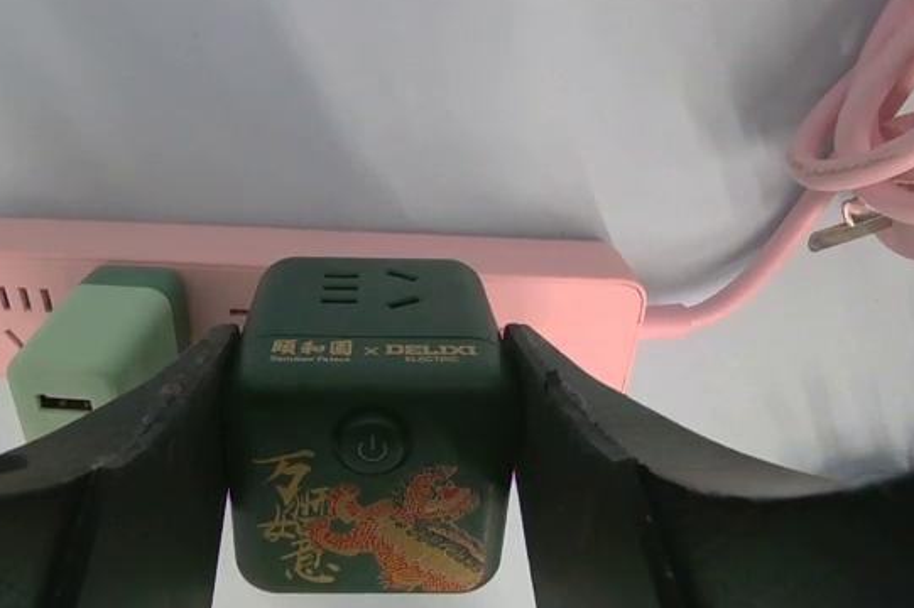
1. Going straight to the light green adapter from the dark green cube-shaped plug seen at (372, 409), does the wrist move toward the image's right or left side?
left
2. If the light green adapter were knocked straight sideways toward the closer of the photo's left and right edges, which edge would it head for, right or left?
left
